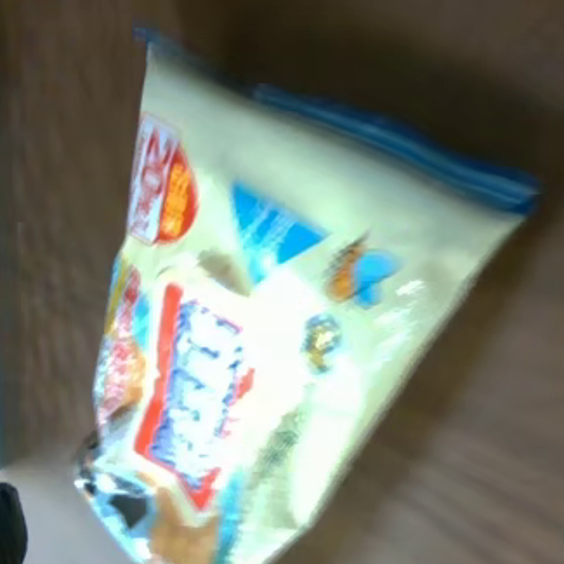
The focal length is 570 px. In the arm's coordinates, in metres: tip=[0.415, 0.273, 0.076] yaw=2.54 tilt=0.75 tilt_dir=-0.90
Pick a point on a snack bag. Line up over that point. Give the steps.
Snack bag: pixel (316, 235)
Going straight down, the gripper lands at: (496, 386)
Offset right in the image ≈ -0.042 m
Offset up in the image ≈ 0.040 m
Image right, in the arm's axes = (cos(yaw), sin(yaw)) = (cos(2.54), sin(2.54)) = (-0.824, 0.566)
Image up, in the arm's axes = (-sin(yaw), cos(yaw)) = (-0.566, -0.824)
Move = offset right × image right + offset up × image up = -0.042 × (-0.824, 0.566) + 0.040 × (-0.566, -0.824) = (0.012, -0.057) m
Target = tip + move = (0.415, 0.273) + (0.012, -0.057) = (0.427, 0.216) m
Distance to move = √(0.012² + (-0.057)²) = 0.058 m
Lined up already (within 0.02 m)? 0.058 ≥ 0.02, so no
